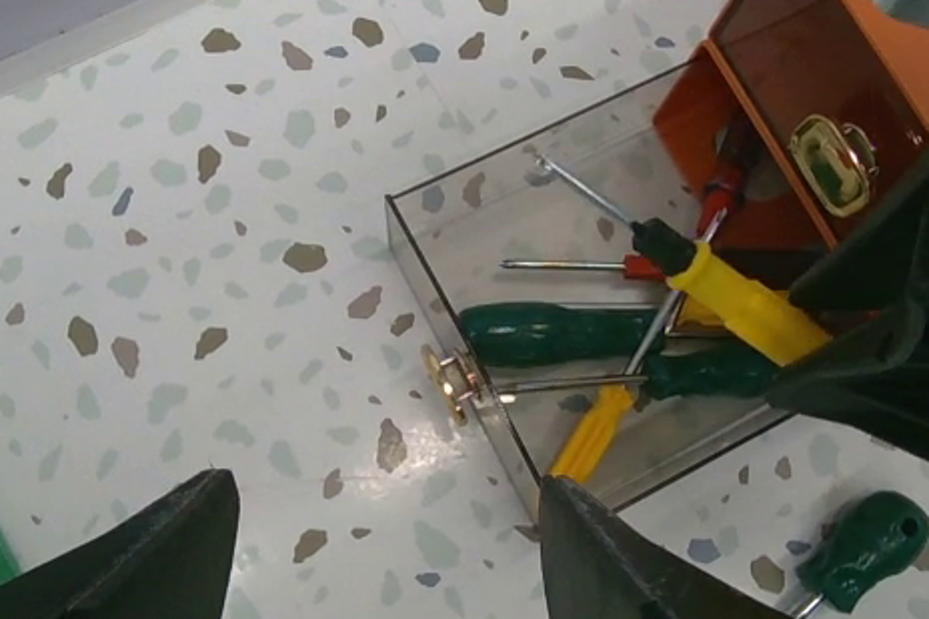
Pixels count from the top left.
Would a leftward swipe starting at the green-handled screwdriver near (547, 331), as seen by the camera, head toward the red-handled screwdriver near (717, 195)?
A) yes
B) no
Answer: B)
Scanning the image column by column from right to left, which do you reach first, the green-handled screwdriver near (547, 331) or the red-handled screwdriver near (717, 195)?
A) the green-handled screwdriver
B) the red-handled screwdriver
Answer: B)
